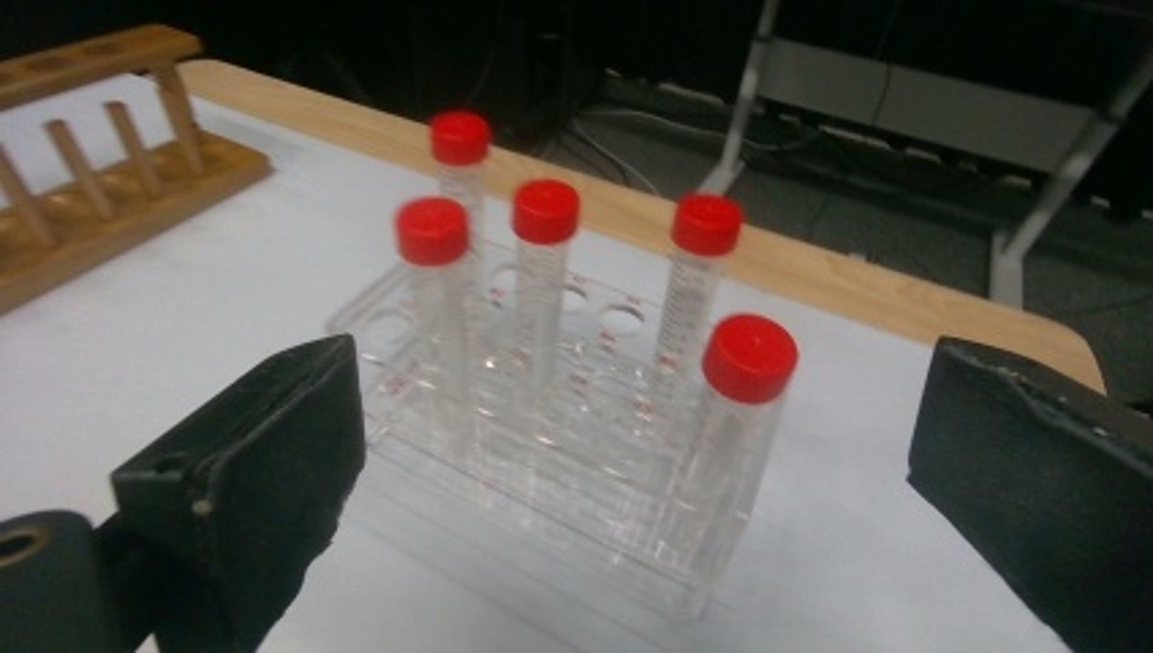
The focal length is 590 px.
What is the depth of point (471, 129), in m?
0.206
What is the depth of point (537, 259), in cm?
18.4
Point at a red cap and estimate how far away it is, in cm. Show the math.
Location: (751, 352)
Opposite edges: (710, 339), (788, 378)
Span in pixels = sqrt((788 - 710)^2 + (378 - 339)^2) = 87 px
Physical span ≈ 1.9 cm
Distance = focal length * physical span / span in pixels = 590 * 1.9 / 87 = 12.9 cm
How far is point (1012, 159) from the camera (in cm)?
140.5
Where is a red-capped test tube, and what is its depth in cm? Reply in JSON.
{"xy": [545, 199], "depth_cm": 17.6}
